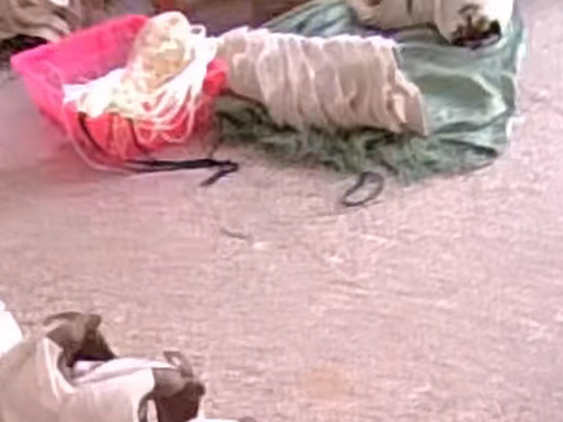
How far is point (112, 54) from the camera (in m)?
1.767
